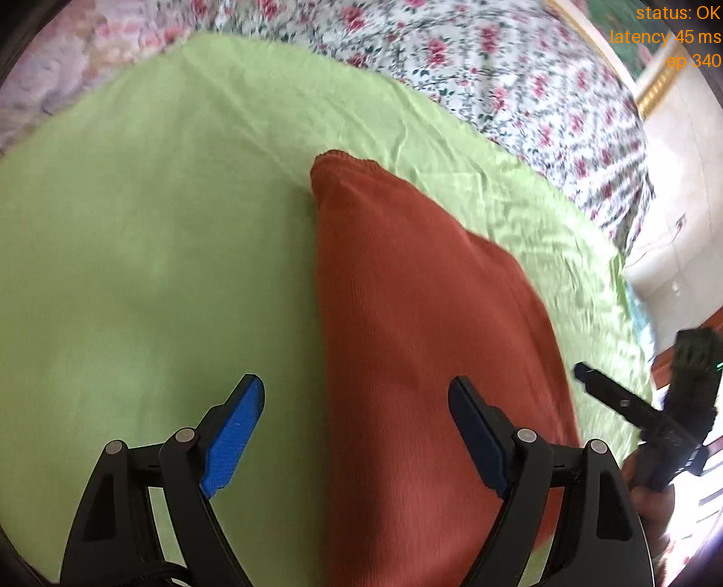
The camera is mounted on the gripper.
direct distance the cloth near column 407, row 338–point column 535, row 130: 580 mm
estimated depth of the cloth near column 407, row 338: 150 mm
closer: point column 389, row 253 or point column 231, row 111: Point column 389, row 253
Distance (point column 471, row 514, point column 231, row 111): 404 mm
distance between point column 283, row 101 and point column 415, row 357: 322 mm
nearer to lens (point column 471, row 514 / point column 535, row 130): Point column 471, row 514
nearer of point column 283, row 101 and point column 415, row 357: Point column 415, row 357
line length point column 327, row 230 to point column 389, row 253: 44 mm
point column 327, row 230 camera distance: 178 mm
